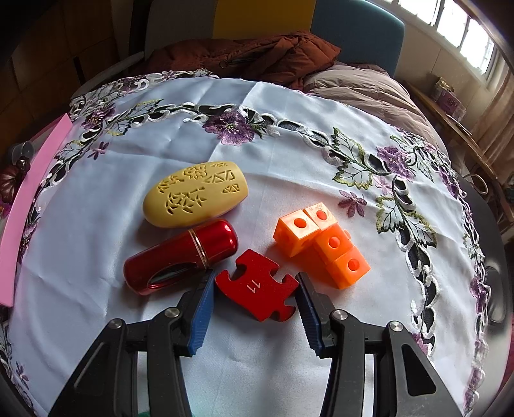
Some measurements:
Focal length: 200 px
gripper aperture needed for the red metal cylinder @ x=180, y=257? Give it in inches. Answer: Approx. 0.9 in.
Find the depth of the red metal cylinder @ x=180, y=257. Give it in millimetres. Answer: Approx. 101 mm.
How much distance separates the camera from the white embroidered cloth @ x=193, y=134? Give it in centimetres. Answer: Approx. 18.0 cm.
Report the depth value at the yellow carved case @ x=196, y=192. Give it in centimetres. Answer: Approx. 11.9 cm.
